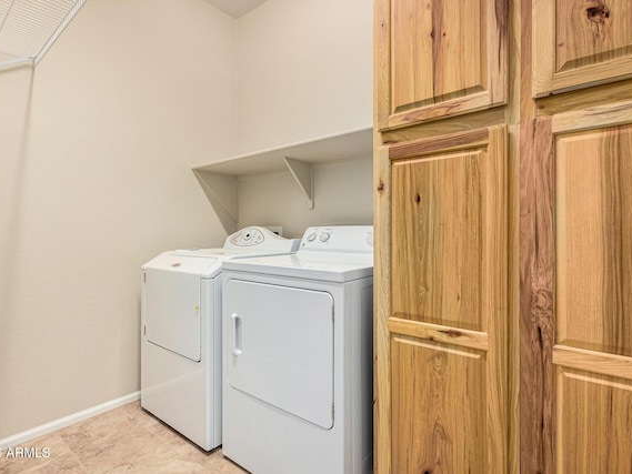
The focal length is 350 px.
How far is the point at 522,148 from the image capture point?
0.93 meters

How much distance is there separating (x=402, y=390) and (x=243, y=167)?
1.95 metres

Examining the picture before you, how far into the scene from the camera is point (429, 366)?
1.09 metres

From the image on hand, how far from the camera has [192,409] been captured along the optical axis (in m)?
1.83

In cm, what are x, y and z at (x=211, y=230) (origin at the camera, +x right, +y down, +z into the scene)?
(-83, -5, 279)

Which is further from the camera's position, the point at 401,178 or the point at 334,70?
the point at 334,70

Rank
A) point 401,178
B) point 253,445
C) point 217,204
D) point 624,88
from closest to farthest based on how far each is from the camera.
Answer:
point 624,88
point 401,178
point 253,445
point 217,204

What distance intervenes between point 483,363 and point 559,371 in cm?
18

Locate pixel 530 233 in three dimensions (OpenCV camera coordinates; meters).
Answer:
(0.57, -0.01, 0.91)

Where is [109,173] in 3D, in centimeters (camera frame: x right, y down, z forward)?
(-129, -40, 221)

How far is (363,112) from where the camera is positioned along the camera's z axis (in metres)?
2.19

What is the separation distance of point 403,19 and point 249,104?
197 centimetres

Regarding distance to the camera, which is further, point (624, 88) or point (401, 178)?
point (401, 178)

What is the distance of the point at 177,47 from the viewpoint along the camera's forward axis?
8.31ft

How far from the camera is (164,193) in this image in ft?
8.14

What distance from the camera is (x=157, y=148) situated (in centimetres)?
244

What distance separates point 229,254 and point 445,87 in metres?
1.56

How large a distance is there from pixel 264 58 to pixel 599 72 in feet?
8.06

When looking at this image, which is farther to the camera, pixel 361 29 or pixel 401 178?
pixel 361 29

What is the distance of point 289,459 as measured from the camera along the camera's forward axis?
144 centimetres

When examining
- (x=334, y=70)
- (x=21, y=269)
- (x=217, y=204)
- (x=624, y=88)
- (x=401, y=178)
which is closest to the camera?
(x=624, y=88)

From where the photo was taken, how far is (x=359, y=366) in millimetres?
1316

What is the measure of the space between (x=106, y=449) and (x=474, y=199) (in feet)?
6.95
